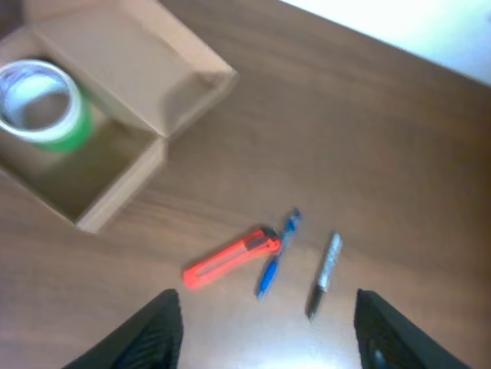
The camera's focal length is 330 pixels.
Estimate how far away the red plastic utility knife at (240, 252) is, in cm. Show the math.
Physical size: about 14.8 cm
Edges: (183, 279), (277, 236)
Size in the image = sqrt((277 - 183)^2 + (279 - 236)^2) = 103 px
Depth = focal length * physical size / size in the image = 330 * 14.8 / 103 = 47.4 cm
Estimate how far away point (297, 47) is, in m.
0.59
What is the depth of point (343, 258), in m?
0.54
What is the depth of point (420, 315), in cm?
56.1
